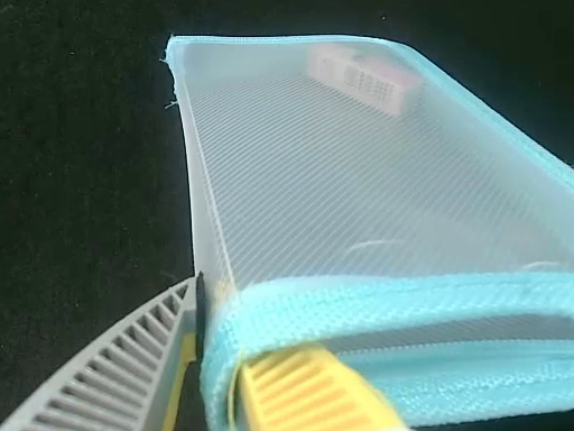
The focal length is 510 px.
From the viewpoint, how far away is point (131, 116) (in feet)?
0.897

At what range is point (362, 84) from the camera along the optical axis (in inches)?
9.83

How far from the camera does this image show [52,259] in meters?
0.259

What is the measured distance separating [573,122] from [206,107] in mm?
194

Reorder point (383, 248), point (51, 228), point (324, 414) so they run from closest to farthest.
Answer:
point (324, 414), point (383, 248), point (51, 228)

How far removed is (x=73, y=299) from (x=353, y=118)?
0.167 meters

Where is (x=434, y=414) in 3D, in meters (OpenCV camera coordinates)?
(0.037, 0.050, 0.130)

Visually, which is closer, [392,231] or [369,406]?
[369,406]

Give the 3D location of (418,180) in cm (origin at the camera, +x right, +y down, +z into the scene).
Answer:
(5.3, -1.4, 21.0)

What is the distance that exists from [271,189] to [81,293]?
0.127m

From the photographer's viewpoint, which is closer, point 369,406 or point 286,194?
point 369,406

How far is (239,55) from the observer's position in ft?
0.873

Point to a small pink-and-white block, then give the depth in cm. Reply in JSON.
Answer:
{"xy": [362, 73], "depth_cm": 25.2}

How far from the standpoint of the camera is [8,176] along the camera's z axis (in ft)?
0.868

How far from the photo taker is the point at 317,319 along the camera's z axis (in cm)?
10.9

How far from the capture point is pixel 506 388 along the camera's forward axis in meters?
0.134

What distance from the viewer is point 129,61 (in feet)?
0.915

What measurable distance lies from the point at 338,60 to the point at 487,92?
84 millimetres
